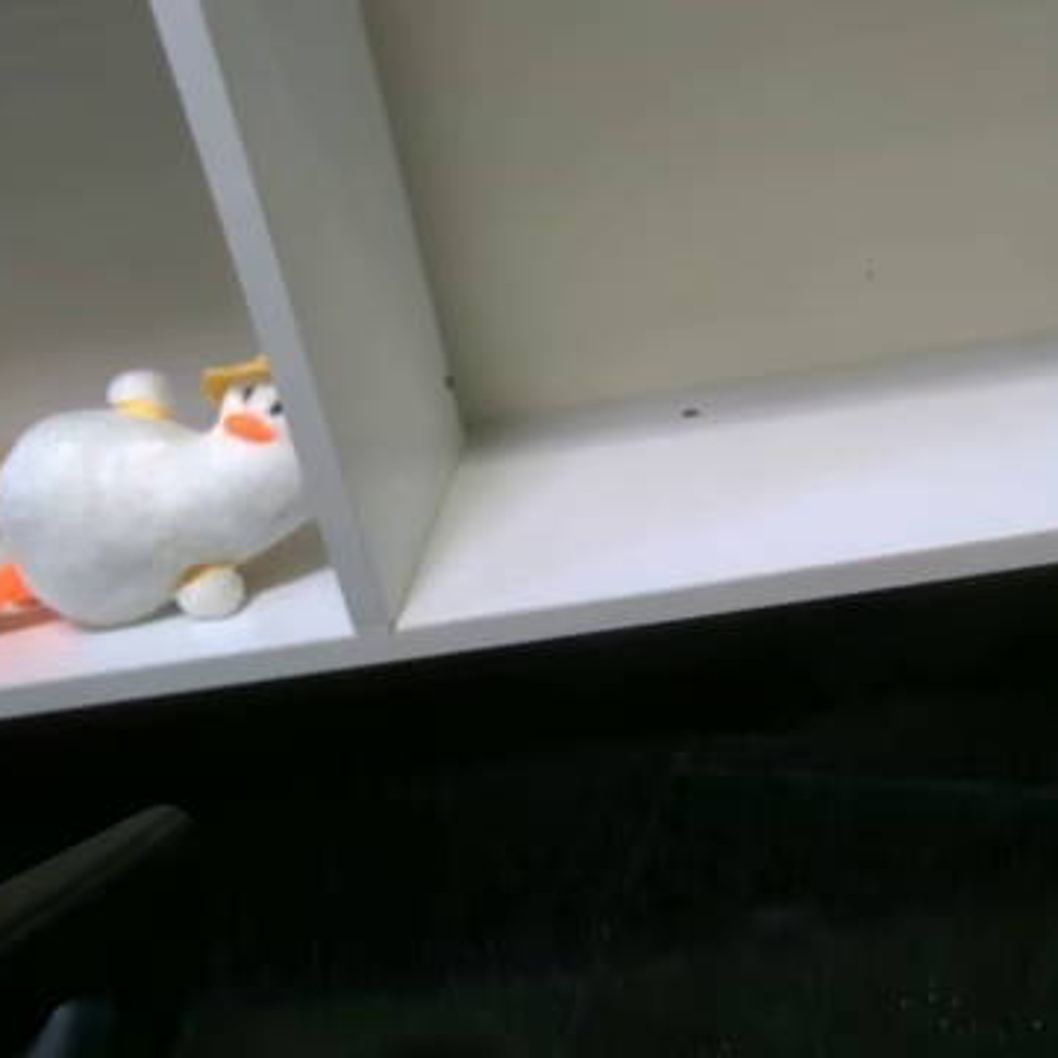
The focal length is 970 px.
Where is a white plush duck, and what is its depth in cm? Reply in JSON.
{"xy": [136, 501], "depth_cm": 33.4}
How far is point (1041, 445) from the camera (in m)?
0.37
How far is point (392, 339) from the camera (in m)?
0.37
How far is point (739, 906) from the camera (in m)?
0.31
